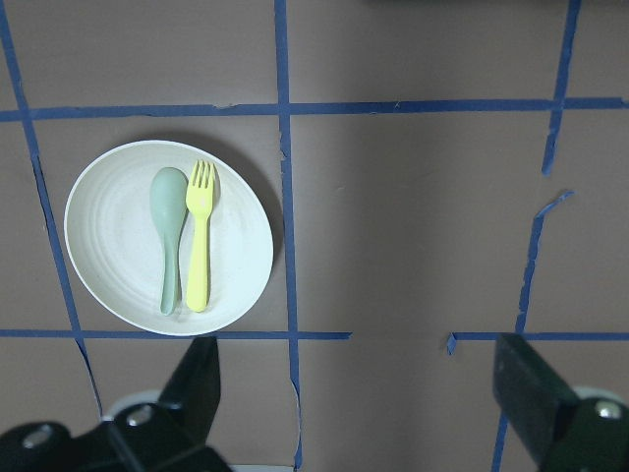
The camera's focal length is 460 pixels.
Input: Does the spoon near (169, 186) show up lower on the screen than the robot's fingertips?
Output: No.
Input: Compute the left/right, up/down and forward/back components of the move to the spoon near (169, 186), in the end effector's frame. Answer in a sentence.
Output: It's 6.3 in to the left, 1.0 in up and 11.0 in forward.
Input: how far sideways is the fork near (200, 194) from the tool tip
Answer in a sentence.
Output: Laterally, the fork lies away from the gripper tips by 5.1 in to the left.
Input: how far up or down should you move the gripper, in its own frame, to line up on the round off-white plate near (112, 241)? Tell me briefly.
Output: Move the gripper 1.2 in down.
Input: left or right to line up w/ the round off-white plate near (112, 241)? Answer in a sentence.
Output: The lateral correction needed for the round off-white plate is to the left.
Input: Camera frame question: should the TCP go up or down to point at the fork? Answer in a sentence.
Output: In the wrist camera frame, the gripper points at the fork by going up.
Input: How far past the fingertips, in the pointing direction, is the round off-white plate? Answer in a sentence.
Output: Along where the gripper points, the separation between its tips and the round off-white plate is 11.6 in.
